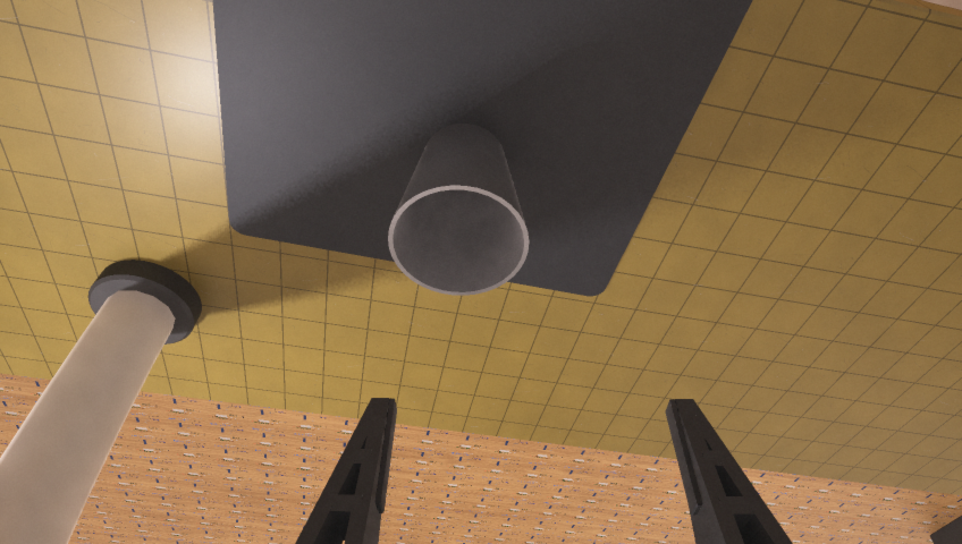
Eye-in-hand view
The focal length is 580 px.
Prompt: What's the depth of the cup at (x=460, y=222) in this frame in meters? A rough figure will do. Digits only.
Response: 0.43

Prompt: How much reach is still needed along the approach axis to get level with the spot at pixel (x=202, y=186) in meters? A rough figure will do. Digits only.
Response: 0.30

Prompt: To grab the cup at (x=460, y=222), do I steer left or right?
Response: left

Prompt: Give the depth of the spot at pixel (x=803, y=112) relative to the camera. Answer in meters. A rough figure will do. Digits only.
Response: 0.41

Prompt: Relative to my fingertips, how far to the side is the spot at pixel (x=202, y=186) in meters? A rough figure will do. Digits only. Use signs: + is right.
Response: -0.23

